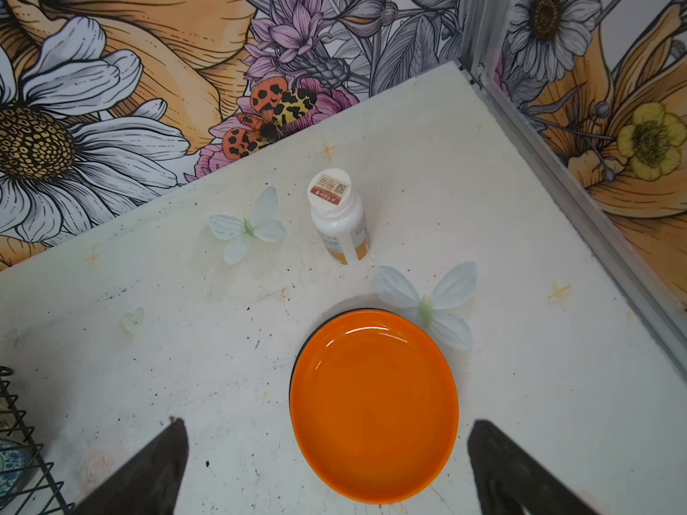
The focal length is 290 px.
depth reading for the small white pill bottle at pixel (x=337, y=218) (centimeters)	25.3
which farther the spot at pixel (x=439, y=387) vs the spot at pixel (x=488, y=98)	spot at pixel (x=488, y=98)
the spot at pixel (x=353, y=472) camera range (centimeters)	25.0
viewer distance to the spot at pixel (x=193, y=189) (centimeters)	42.2
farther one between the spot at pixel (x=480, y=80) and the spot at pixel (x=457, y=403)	spot at pixel (x=480, y=80)
